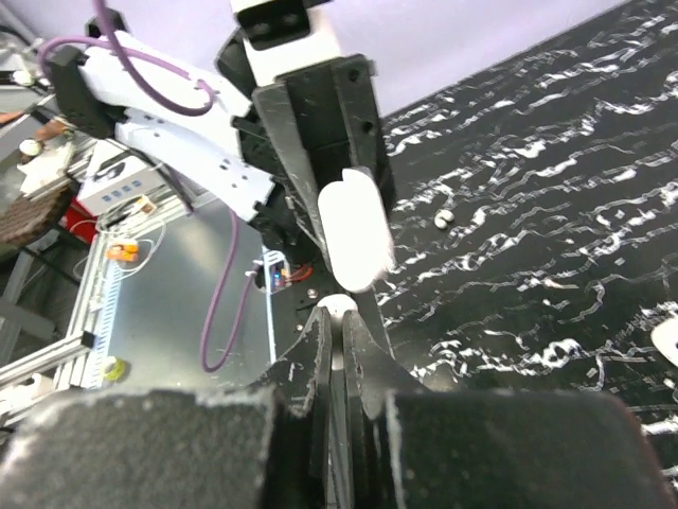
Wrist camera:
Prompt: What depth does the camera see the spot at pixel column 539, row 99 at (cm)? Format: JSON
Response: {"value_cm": 67}

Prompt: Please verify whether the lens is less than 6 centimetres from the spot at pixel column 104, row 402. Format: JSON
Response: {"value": true}

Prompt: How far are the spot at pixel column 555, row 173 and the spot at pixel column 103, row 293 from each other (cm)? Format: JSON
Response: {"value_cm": 87}

